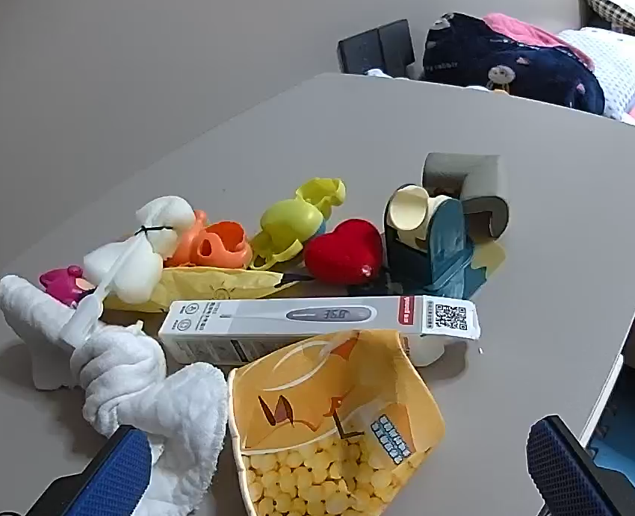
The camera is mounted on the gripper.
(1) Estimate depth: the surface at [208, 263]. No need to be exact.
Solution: Roughly 29 cm from the viewpoint.
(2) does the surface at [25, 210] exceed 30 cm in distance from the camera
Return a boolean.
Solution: true
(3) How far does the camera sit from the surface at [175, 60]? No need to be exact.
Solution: Looks like 49 cm.
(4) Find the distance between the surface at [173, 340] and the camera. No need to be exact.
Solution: Looks like 24 cm.
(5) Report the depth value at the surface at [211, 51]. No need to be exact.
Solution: I'd estimate 51 cm.
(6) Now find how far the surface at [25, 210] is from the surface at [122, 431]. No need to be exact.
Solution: Close to 42 cm.
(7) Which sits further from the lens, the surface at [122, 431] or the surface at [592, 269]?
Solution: The farther one is the surface at [592, 269].
